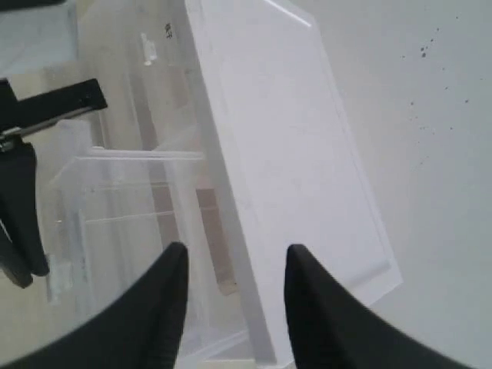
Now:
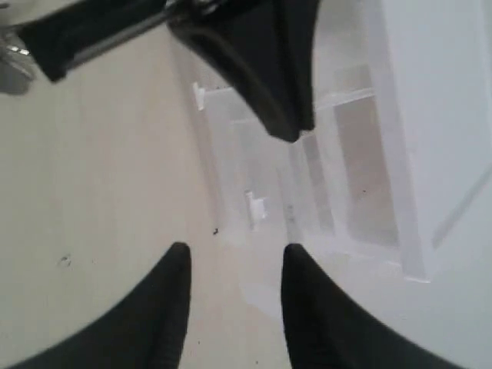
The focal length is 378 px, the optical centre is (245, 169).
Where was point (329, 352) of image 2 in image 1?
on the gripper
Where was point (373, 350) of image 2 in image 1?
on the gripper
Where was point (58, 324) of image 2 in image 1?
out of view
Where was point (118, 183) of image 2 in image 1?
hidden
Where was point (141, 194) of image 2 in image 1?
hidden
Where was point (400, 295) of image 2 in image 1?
out of view
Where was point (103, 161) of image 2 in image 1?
[41, 326]
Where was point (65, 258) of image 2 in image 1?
out of view
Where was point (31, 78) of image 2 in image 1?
out of view
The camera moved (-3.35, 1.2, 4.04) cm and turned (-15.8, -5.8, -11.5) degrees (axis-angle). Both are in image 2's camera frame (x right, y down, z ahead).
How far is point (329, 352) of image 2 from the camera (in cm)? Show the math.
Same point in image 1: it moves with the camera, so can't triangulate
Depth by eye ≈ 7.4 cm
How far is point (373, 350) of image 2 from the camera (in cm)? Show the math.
Same point in image 1: it moves with the camera, so can't triangulate
Depth by eye ≈ 6.6 cm
